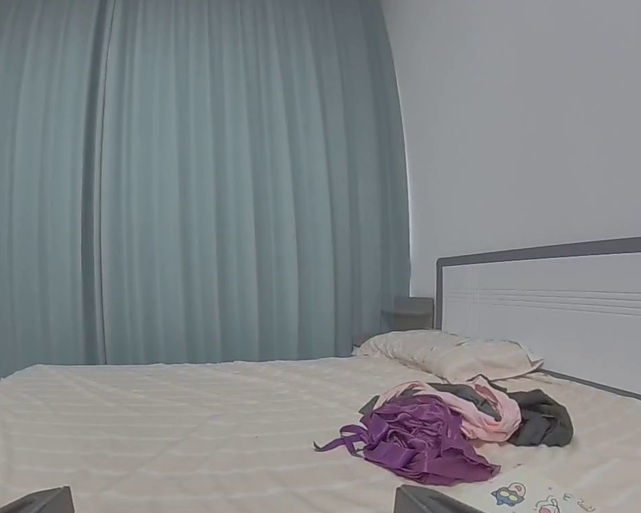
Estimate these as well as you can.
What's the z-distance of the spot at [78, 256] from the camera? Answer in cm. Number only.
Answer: 148.3
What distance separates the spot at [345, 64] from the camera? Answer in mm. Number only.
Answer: 2140
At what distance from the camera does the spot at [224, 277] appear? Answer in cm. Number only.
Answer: 172.7
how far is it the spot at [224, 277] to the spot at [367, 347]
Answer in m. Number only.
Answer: 0.779
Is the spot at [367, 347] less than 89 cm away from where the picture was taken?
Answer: no
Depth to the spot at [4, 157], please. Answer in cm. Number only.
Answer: 140.3
